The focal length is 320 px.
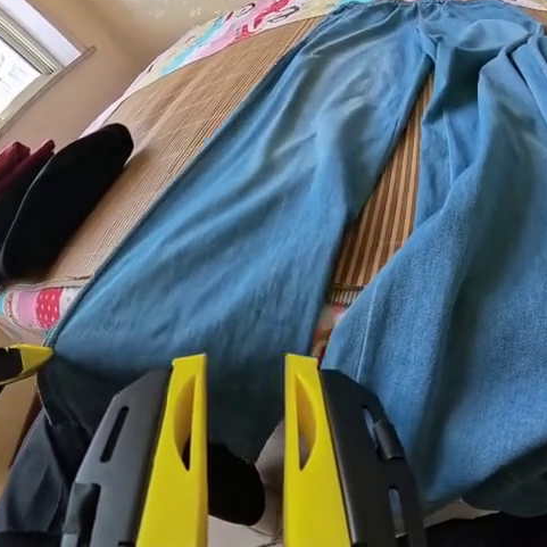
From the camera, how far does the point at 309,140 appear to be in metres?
0.270

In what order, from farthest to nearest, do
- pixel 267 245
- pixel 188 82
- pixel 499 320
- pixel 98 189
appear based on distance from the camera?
pixel 188 82 → pixel 98 189 → pixel 267 245 → pixel 499 320

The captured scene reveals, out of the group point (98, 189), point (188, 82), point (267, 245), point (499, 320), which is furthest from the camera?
point (188, 82)

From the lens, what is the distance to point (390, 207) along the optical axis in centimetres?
19.7

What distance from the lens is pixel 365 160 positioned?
22.9 cm

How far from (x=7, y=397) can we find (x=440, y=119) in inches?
60.90

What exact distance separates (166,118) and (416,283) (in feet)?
1.779

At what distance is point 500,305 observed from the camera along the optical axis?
0.125 meters

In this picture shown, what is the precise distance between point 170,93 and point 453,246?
705mm

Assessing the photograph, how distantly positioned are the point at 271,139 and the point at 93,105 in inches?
58.37

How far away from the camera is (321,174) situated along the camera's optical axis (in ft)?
0.751

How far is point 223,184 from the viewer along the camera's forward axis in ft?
0.886

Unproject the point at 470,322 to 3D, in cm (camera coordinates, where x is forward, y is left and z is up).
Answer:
(12.6, -8.7, -1.6)

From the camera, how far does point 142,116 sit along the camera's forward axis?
0.632 m

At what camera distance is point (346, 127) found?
255 millimetres

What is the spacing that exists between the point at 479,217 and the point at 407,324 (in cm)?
6.5

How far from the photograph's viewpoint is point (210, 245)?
224 mm

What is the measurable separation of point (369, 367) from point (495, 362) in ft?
0.188

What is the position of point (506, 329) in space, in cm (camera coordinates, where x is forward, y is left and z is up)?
(12.0, -10.3, -1.7)

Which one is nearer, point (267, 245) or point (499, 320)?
point (499, 320)

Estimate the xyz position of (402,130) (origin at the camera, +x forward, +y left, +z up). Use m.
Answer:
(0.241, -0.102, 0.119)

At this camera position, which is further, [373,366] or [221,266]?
[221,266]

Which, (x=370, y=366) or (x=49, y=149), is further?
(x=49, y=149)
